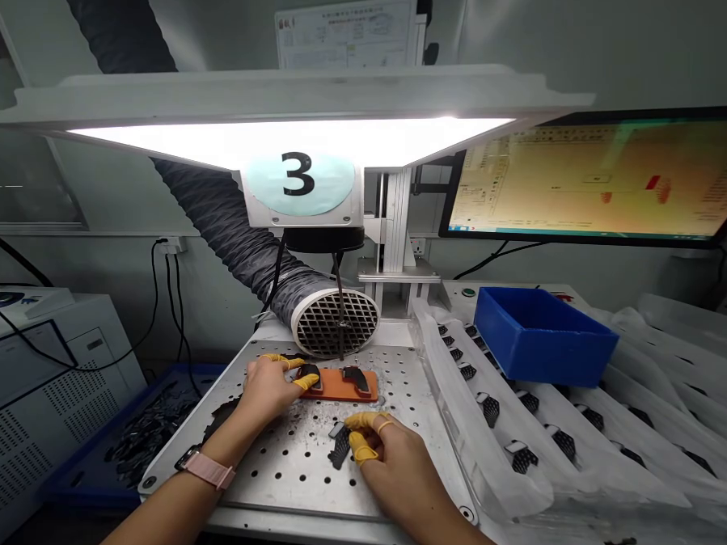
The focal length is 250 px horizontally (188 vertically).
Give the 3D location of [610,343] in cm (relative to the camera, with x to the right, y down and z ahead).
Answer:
(28.2, 10.7, 33.3)

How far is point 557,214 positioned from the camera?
0.48 meters

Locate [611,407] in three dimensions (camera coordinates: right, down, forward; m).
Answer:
(0.296, 0.213, 0.354)

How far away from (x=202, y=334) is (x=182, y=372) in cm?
23.0

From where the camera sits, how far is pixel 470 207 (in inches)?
19.14

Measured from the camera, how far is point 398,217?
1.709 feet

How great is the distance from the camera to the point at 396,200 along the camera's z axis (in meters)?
0.50

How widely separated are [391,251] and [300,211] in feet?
1.24

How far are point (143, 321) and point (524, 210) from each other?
1.38 meters

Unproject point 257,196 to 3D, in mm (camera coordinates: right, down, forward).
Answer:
(-86, -81, 193)

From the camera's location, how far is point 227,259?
0.55 m

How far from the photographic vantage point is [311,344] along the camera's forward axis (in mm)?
429

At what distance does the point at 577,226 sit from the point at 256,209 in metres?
0.55

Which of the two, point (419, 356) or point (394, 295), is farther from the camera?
point (394, 295)

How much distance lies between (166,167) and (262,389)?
1.982 ft

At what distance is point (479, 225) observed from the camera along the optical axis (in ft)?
1.65

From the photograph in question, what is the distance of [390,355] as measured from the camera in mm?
477

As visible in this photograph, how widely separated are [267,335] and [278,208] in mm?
436

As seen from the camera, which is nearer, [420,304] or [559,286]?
[420,304]

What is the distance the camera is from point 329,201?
19.5 cm
